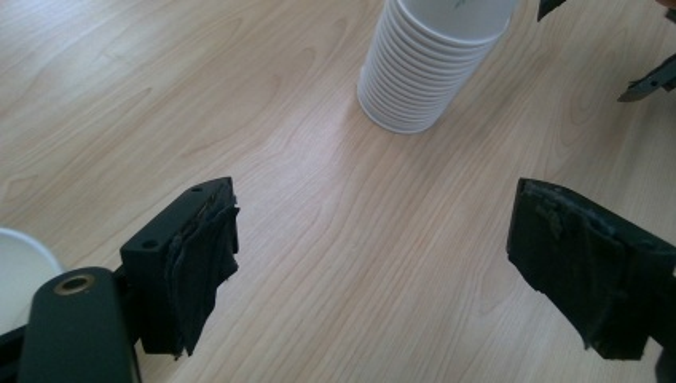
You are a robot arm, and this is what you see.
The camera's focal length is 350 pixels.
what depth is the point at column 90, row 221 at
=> Estimated at 21.0 centimeters.
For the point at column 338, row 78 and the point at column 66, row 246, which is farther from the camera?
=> I think the point at column 338, row 78.
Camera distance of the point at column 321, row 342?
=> I'd estimate 20.6 centimeters.
